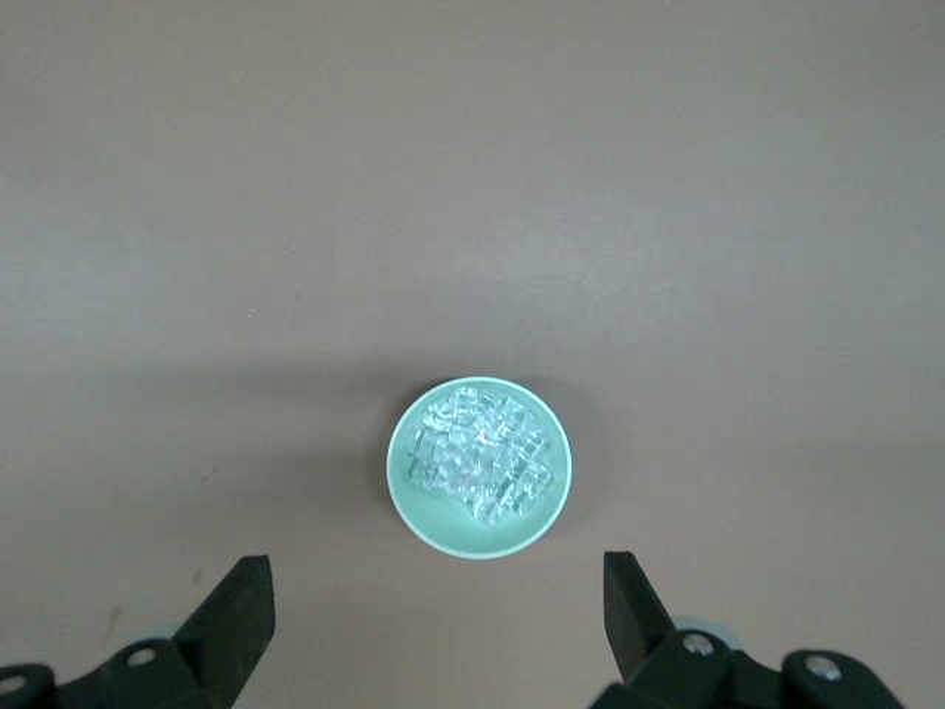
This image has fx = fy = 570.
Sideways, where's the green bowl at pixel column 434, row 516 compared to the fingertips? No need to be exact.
left by 0.02 m
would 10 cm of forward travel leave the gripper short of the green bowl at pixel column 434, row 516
yes
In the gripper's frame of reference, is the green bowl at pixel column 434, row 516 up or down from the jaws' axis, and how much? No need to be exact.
down by 0.09 m
